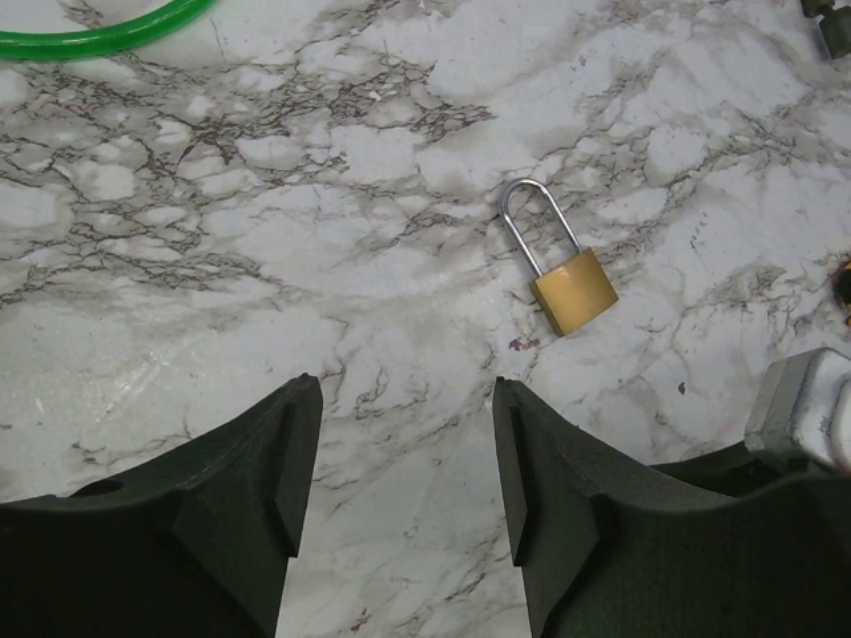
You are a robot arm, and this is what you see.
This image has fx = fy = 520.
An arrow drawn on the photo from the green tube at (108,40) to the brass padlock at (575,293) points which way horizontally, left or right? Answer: right
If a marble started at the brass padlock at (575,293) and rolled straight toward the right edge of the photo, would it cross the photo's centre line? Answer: no
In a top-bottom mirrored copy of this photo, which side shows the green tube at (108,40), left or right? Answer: left
